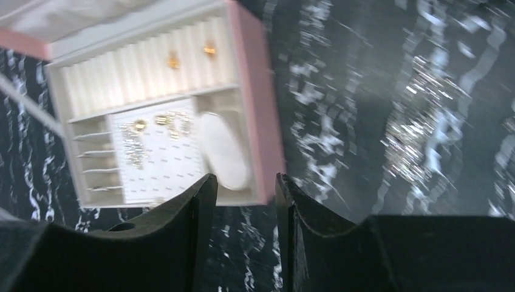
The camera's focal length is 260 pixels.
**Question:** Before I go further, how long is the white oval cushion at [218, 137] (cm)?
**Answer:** 6.7 centimetres

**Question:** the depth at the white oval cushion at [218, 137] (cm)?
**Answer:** 22.5 centimetres

